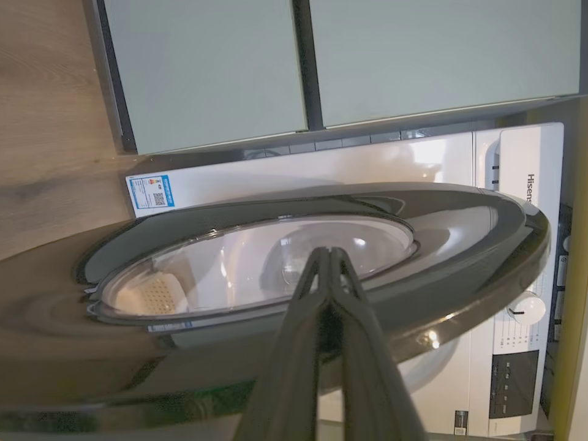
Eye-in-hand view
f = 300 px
> Could you check which is nearer to the camera, the spot at pixel x=291, y=124 or the spot at pixel x=424, y=157?
the spot at pixel x=424, y=157
> Does the spot at pixel x=329, y=80 lie farther from the camera than the spot at pixel x=101, y=215? Answer yes or no.
no
> Under 17 inches from the camera, the spot at pixel x=79, y=207? Answer yes or no.
no
> What's the camera depth reading for the spot at pixel x=114, y=134? No need to be exact. Write numbers in words.
twenty-eight inches
